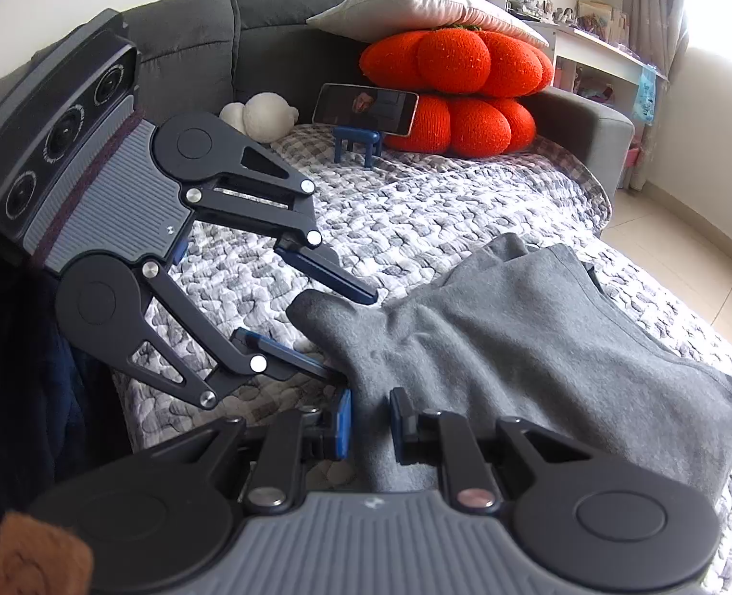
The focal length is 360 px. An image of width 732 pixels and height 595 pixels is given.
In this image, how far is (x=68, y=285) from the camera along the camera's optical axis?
0.109 metres

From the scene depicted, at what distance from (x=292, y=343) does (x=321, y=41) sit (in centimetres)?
77.8

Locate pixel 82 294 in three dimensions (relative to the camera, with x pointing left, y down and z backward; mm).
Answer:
(117, -2, -113)

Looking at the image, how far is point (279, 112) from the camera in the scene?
2.020 ft

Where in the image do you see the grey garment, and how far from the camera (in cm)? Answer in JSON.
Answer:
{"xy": [537, 335], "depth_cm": 22.0}

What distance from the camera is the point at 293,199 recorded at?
0.566 feet

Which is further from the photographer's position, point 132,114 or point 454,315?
point 454,315

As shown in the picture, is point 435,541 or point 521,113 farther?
point 521,113

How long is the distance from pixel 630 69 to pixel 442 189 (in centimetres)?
147.6

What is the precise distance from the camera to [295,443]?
0.075 m

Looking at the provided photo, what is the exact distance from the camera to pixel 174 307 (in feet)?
0.441

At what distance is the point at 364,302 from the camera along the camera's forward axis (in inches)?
7.55

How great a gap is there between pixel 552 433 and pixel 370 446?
7.6 centimetres

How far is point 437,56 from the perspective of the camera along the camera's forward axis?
1.514 ft

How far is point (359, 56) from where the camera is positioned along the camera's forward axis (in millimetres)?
714

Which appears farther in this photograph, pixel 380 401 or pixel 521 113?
pixel 521 113

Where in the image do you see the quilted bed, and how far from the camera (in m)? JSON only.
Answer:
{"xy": [417, 220], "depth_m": 0.370}

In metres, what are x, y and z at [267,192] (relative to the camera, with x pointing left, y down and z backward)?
(0.048, -0.051, -0.163)

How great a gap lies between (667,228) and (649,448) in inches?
70.25
